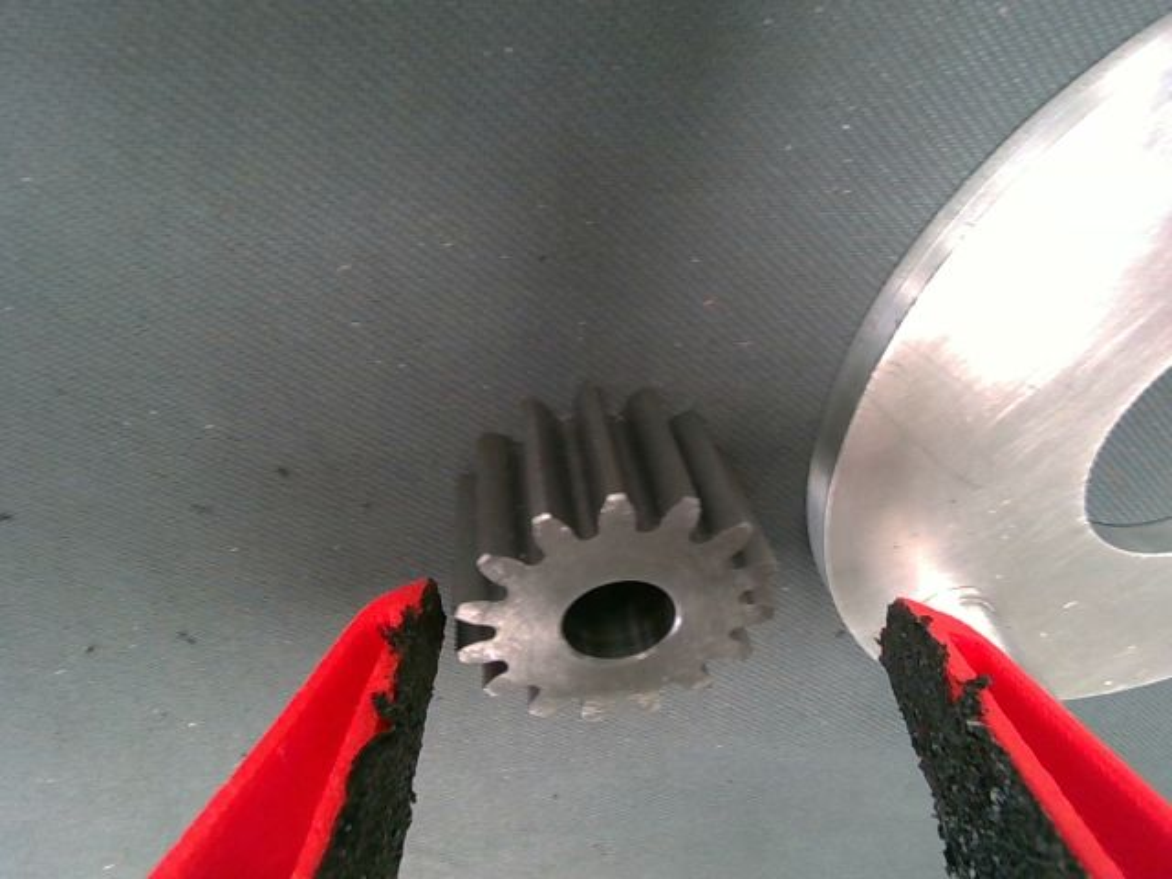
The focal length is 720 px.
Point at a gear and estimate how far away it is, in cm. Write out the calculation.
Position in the image: (616, 559)
Opposite edges: (461, 548), (774, 556)
Size in pixels = sqrt((774 - 461)**2 + (556 - 548)**2) = 313 px
Real size ~ 3.9 cm
Depth = focal length * real size / size in pixels = 720 * 3.9 / 313 = 9.0 cm
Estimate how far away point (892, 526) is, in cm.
11.3
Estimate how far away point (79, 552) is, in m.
0.103
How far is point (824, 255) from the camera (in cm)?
9.2
